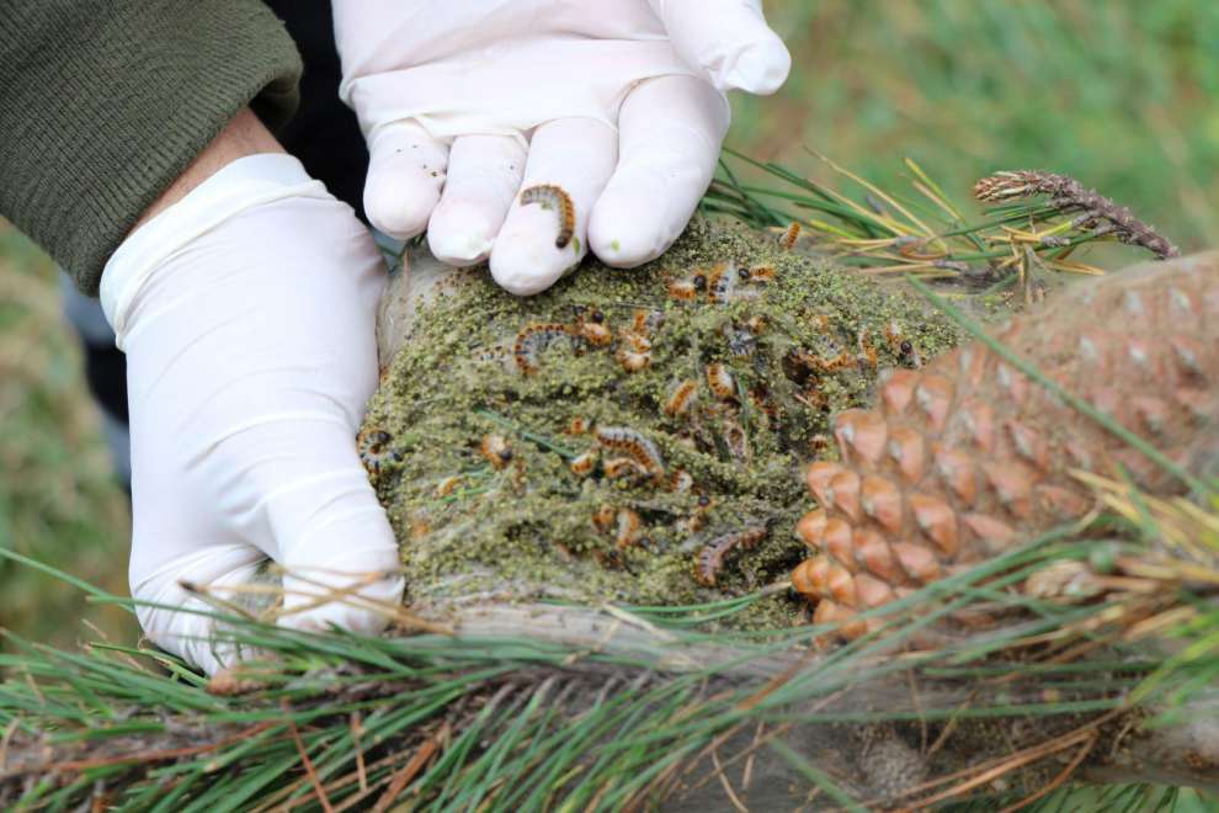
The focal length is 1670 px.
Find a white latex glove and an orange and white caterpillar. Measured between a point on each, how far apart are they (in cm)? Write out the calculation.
White latex glove: pixel (253, 402), depth ≈ 48.5 cm
Orange and white caterpillar: pixel (722, 551), depth ≈ 44.0 cm
Gap across the image ≈ 13.9 cm
Depth gap = 48.5 - 44.0 = 4.5 cm
Distance = sqrt(gap across the image^2 + depth gap^2) = sqrt(13.9^2 + 4.5^2) = 14.6 cm
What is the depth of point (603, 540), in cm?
43.7
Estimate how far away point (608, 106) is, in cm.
55.3
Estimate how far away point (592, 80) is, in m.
0.553
